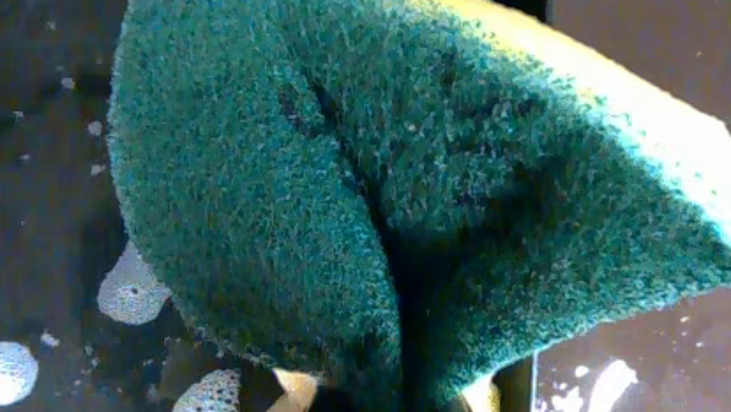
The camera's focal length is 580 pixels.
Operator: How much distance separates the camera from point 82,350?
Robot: about 12.0 centimetres
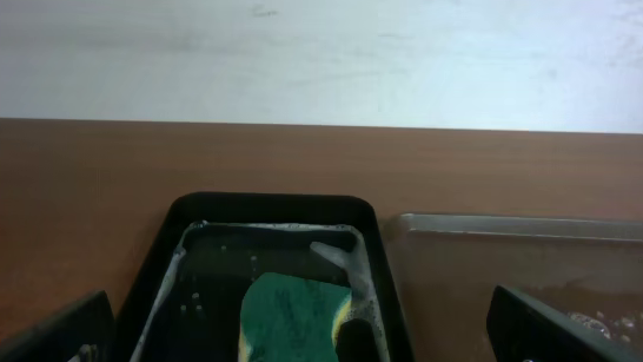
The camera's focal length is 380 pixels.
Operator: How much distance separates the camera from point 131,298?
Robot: about 26.4 centimetres
